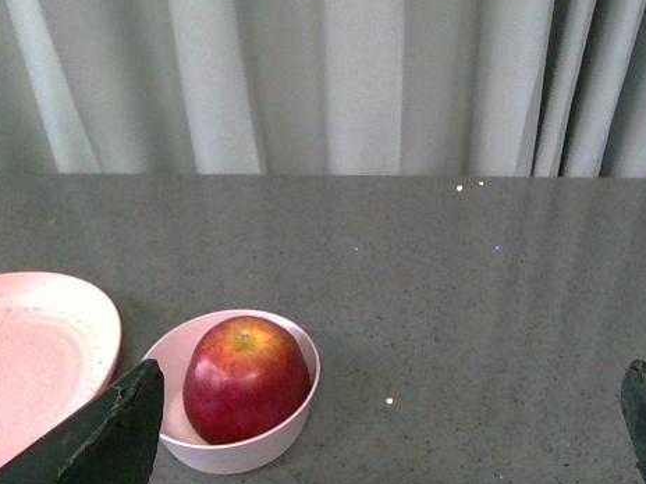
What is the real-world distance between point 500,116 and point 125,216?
0.459 metres

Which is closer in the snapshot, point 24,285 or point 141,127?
point 24,285

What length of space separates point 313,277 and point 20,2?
45.5 cm

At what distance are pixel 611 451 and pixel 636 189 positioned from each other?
43.5 centimetres

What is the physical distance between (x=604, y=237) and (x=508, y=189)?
0.141 m

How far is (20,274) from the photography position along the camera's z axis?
1.694ft

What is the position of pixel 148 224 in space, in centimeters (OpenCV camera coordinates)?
(-19.8, -2.0, 63.9)

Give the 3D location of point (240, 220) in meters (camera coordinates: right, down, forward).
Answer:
(-0.095, -0.025, 0.643)

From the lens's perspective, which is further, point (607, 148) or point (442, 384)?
point (607, 148)

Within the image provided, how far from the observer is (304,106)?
707 mm

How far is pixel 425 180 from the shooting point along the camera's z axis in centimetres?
72.7

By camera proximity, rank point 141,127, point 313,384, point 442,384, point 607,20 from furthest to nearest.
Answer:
point 141,127, point 607,20, point 442,384, point 313,384

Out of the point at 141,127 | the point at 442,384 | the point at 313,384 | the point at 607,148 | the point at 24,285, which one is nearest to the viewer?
the point at 313,384

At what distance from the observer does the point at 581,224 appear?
612 millimetres

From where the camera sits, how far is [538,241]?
1.921ft

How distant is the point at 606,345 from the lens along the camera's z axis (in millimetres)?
445

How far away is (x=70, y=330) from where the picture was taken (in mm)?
477

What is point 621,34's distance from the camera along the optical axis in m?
0.576

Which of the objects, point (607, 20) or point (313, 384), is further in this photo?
point (607, 20)

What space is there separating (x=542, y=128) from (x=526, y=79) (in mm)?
77

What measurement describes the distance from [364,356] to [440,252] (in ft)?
0.577

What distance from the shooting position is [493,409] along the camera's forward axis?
39.3 cm

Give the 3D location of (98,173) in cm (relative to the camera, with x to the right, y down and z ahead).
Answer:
(-30.3, -9.3, 76.3)
